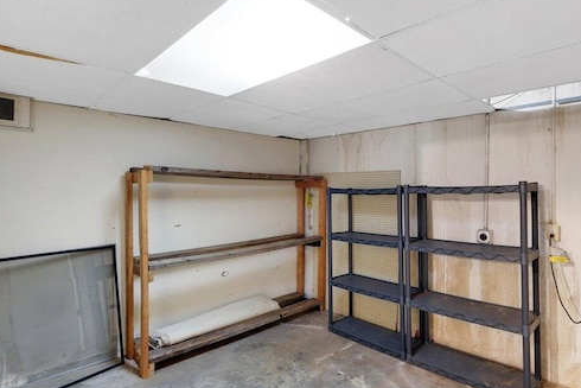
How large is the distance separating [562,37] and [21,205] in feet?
10.9

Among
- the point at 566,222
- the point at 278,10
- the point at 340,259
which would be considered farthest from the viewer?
the point at 340,259

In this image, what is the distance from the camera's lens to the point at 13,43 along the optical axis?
1540 mm

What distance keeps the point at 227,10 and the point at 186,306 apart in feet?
8.91

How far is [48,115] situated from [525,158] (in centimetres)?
356

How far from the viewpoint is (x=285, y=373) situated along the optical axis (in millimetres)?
2558

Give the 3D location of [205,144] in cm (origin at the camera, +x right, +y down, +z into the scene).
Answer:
(-83, -49, 334)

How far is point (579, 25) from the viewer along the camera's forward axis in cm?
122

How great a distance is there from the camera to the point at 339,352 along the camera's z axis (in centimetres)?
284

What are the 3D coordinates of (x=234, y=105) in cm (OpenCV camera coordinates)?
(-41, -67, 251)

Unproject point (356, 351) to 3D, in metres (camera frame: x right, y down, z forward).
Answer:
(0.59, 1.40, 2.86)

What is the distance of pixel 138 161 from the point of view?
294cm

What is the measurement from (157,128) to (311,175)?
1822 mm

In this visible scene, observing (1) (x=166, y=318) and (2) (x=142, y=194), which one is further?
(1) (x=166, y=318)

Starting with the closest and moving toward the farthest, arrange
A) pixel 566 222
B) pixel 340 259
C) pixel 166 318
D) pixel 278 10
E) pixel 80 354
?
pixel 278 10, pixel 566 222, pixel 80 354, pixel 166 318, pixel 340 259

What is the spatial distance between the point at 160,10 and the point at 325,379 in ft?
8.24

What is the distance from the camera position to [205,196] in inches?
131

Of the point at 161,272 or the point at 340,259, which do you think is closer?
the point at 161,272

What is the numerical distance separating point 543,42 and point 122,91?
236 cm

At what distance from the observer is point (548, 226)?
2.25 metres

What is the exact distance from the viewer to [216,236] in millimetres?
3407

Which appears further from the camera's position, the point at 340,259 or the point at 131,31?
the point at 340,259

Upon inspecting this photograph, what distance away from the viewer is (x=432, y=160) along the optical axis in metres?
2.90
